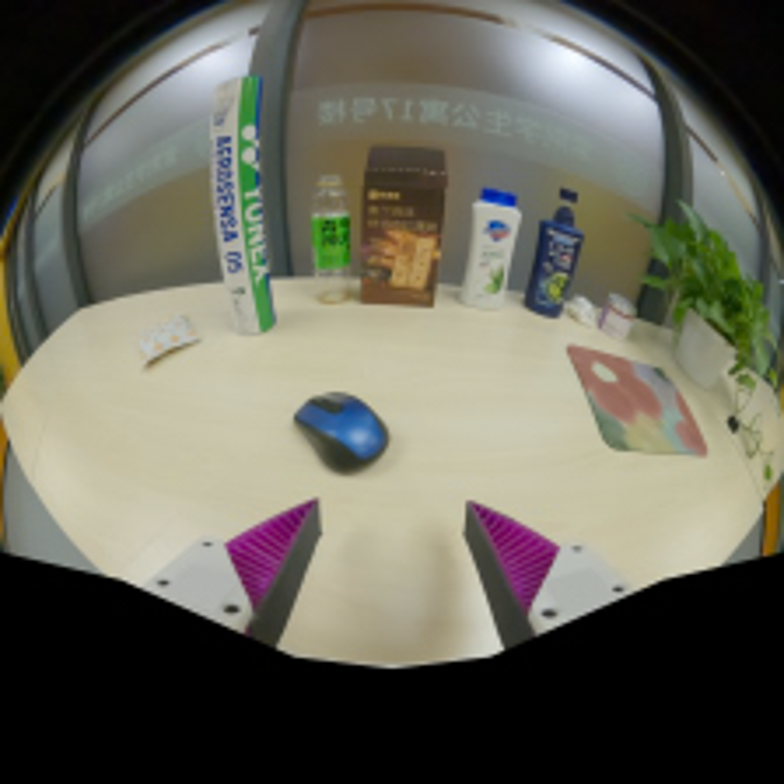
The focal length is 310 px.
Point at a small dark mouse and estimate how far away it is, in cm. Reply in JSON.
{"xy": [348, 435], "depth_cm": 23.8}
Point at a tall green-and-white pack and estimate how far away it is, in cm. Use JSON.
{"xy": [250, 250], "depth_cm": 32.8}
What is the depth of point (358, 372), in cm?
35.0
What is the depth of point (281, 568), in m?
0.089
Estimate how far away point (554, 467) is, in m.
0.257
